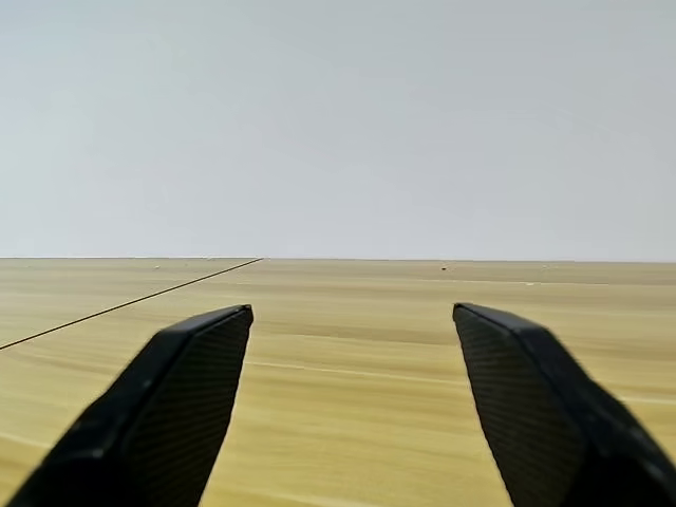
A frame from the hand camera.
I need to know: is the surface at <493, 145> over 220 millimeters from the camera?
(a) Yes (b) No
(a) Yes
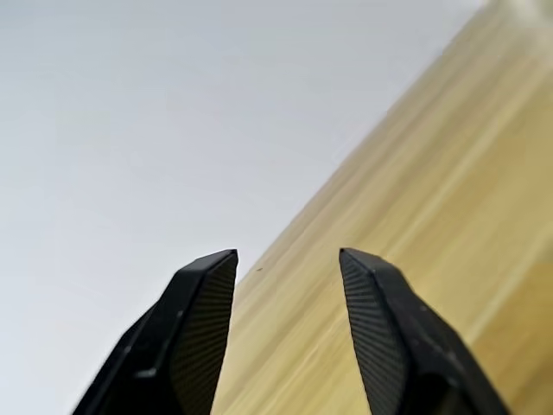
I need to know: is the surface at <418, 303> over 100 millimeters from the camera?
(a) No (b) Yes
(a) No
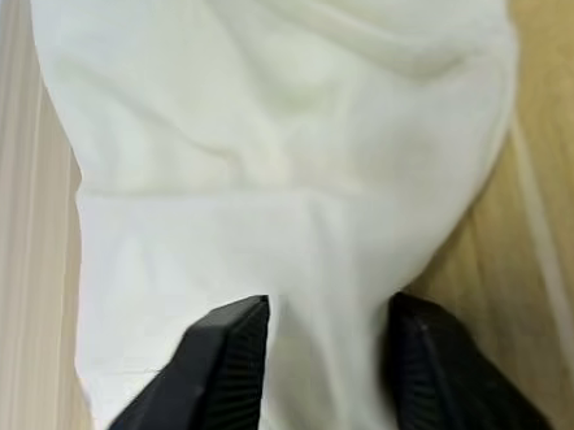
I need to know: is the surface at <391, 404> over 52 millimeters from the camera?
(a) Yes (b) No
(a) Yes
